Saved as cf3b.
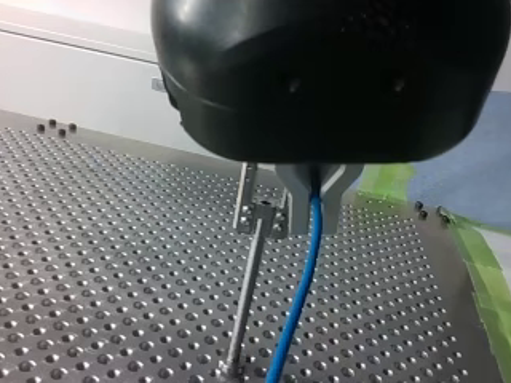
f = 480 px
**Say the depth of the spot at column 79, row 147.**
64.3 centimetres

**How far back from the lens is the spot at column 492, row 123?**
95.5 centimetres

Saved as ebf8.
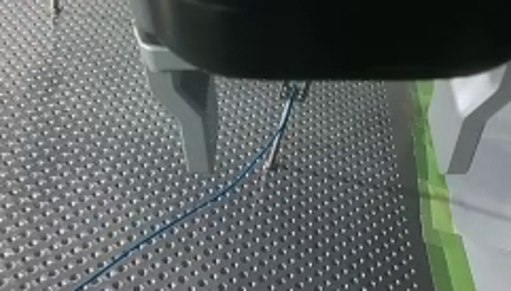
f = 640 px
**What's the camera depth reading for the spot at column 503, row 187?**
89.1 centimetres

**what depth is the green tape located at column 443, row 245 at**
76.5 centimetres

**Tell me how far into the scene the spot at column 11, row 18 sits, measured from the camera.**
92.2 centimetres

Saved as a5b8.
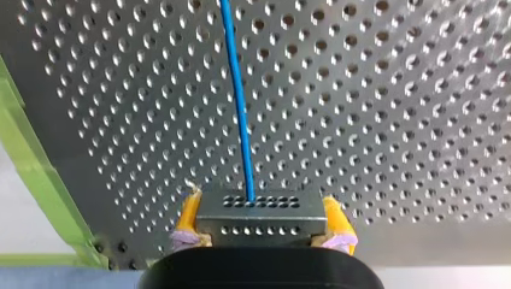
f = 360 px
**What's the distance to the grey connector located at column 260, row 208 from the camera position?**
11.9 centimetres

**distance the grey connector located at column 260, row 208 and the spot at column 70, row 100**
24.7 centimetres

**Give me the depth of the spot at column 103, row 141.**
32.1 centimetres

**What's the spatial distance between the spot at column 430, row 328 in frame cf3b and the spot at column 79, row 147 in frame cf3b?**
47.8 centimetres

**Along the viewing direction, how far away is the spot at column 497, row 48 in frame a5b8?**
23.7 centimetres

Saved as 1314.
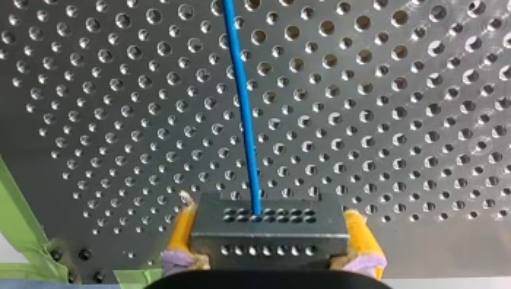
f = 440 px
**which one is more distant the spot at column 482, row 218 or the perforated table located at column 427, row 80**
the spot at column 482, row 218

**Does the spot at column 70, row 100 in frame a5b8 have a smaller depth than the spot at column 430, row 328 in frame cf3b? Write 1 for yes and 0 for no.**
1

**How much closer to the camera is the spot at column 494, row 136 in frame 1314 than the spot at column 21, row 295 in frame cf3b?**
8.1 centimetres

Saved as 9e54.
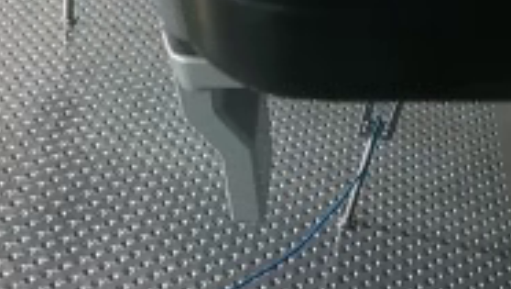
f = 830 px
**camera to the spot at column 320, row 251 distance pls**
75.7 centimetres

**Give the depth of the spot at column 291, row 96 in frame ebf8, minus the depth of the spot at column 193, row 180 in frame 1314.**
40.1 centimetres

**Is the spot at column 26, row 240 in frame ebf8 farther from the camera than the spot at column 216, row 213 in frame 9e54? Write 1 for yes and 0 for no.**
0

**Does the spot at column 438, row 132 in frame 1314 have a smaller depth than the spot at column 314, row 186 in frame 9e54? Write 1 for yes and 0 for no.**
1

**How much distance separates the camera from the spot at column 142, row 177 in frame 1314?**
33.8 centimetres

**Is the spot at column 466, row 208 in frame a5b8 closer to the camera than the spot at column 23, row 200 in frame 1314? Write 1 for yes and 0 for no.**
1

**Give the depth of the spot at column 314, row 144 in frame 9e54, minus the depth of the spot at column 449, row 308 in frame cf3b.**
44.8 centimetres

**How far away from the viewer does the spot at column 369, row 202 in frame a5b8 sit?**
32.7 centimetres

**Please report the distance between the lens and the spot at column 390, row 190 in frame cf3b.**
69.5 centimetres

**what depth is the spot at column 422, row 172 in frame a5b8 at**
29.9 centimetres

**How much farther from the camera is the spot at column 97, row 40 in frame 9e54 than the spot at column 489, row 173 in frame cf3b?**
12.7 centimetres

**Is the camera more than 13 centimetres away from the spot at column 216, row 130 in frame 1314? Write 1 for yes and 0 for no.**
1

